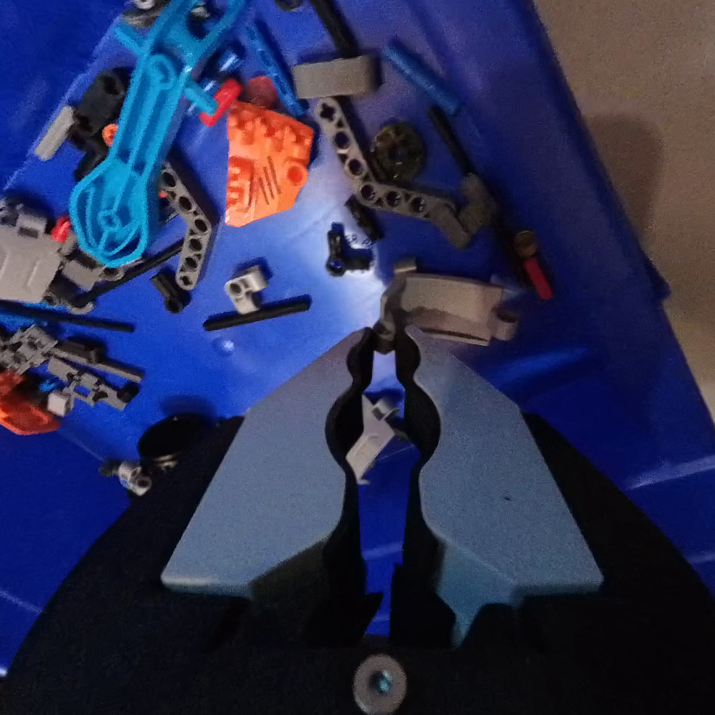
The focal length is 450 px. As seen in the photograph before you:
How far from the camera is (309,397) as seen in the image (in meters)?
0.10

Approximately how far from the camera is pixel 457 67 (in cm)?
8.3

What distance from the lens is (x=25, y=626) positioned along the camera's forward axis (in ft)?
0.70

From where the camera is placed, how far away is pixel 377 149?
0.446 feet

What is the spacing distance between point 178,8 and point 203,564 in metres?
0.13

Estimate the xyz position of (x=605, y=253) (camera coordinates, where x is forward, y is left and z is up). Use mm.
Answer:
(97, -56, 23)

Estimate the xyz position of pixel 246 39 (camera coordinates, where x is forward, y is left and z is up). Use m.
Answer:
(0.129, 0.030, 0.087)

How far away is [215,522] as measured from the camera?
7.2 centimetres

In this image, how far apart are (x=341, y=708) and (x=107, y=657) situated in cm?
3.1

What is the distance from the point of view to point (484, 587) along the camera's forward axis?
6.2cm

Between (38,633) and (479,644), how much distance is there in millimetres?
57

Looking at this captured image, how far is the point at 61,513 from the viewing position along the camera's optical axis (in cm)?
24.2

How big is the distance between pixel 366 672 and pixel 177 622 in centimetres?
2.6

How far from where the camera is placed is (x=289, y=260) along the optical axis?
16.9 centimetres

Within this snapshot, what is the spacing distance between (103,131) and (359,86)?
0.09 m

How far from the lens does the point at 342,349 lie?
0.12m

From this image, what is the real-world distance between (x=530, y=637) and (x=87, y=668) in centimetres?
5.6

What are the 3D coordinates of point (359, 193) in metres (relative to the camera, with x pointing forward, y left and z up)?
(0.141, -0.002, 0.051)
